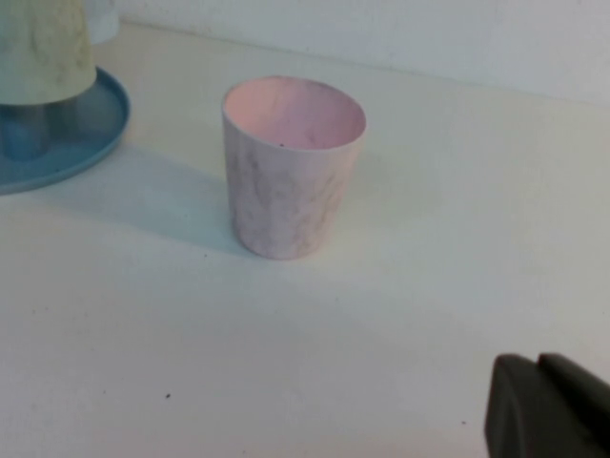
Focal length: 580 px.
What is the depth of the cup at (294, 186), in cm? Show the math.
Actual size ≈ 10.3 cm
Edge pixels: (294, 77), (294, 258)
Size in the image = 258 - 77 = 181 px
Distance = focal length × actual size / size in the image = 580 × 10.3 / 181 = 33.0 cm
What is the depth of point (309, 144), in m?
0.342
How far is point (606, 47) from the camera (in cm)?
50.3
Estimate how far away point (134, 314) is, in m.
0.296
